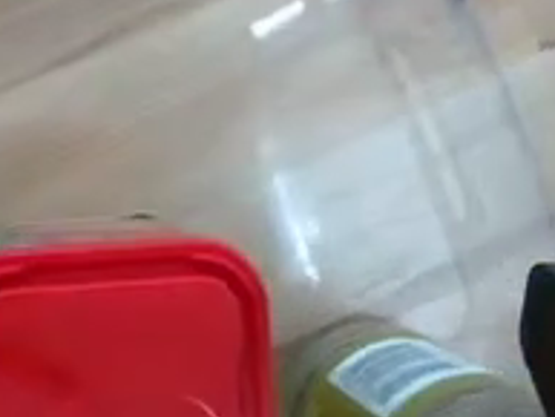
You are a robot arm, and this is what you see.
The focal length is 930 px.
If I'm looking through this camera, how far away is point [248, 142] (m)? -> about 0.223 m
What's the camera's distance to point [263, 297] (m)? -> about 0.139 m
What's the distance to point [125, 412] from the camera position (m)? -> about 0.133 m
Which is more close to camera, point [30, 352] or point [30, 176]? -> point [30, 352]
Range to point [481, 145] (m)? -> about 0.237 m
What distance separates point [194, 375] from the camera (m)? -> about 0.135 m
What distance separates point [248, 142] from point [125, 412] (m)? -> about 0.101 m
